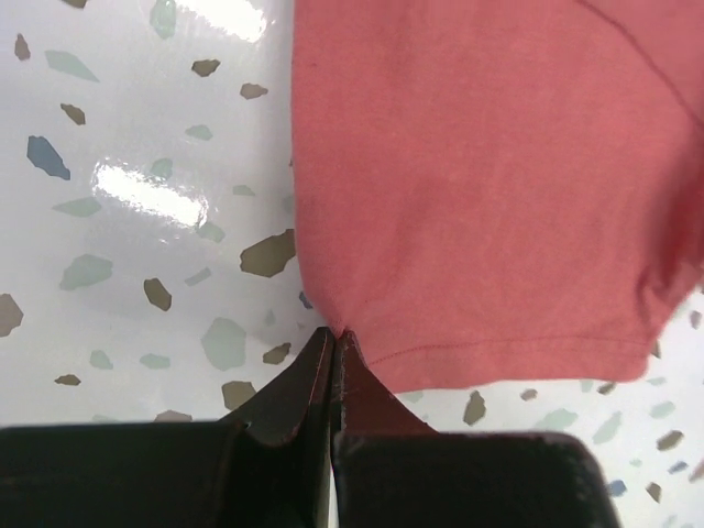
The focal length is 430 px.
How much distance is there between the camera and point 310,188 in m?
0.15

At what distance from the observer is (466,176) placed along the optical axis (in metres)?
0.16

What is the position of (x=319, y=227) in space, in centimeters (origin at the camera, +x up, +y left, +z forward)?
(1.5, 1.5, 15.8)

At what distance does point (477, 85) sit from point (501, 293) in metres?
0.08

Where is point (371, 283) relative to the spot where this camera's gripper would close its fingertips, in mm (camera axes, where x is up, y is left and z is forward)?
(18, -13, 20)

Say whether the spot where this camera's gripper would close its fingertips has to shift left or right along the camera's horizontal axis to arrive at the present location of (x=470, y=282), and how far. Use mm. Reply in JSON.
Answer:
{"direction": "right", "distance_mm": 54}

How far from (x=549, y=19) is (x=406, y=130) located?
6.4cm

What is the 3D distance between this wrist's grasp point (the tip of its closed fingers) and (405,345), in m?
0.05

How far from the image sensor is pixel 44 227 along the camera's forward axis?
14.8cm

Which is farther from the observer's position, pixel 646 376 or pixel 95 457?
pixel 646 376

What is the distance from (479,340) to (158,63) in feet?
0.54

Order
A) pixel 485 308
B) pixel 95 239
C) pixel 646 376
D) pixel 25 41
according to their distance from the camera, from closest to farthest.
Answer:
1. pixel 25 41
2. pixel 95 239
3. pixel 485 308
4. pixel 646 376

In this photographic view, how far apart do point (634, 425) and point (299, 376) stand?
0.714 ft

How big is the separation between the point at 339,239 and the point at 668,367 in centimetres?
18.9

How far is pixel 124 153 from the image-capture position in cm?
14.5

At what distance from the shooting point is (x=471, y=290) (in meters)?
0.18

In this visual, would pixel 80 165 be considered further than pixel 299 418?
Yes

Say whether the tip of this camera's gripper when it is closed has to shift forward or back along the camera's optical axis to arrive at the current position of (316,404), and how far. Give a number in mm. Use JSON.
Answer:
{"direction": "back", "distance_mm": 65}

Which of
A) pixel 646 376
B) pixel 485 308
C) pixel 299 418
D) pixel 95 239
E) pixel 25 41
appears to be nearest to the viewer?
pixel 299 418

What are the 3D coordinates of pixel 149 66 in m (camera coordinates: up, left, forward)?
(0.065, 0.068, 0.138)

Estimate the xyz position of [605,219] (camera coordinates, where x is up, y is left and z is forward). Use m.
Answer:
(0.021, -0.105, 0.181)

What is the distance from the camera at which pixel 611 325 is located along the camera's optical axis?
20.1 centimetres

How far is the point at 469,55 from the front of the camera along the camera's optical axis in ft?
0.49

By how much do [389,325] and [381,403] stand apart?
9.5 cm

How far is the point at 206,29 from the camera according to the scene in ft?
0.45

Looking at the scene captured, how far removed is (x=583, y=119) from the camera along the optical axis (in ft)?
0.54

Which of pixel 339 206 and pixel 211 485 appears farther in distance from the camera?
pixel 339 206
